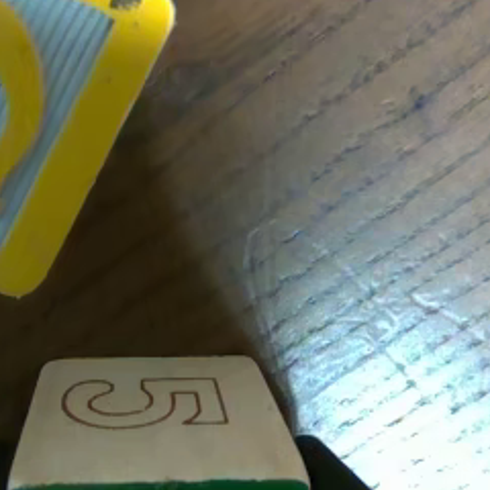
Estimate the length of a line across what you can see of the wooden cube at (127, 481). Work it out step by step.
Actual size ≈ 3.0 cm
Edge pixels: (11, 481), (307, 481)
Apparent size = 307 − 11 = 296 px
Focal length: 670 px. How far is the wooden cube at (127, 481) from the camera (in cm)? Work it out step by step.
Distance from the camera = focal length × actual size ÷ apparent size = 670 × 3.0 ÷ 296 = 6.8 cm
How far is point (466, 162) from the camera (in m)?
0.09
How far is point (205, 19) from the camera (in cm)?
8.2
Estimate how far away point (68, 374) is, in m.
0.09
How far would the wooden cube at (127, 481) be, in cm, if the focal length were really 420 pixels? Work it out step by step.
Distance from the camera = focal length × actual size ÷ apparent size = 420 × 3.0 ÷ 296 = 4.3 cm
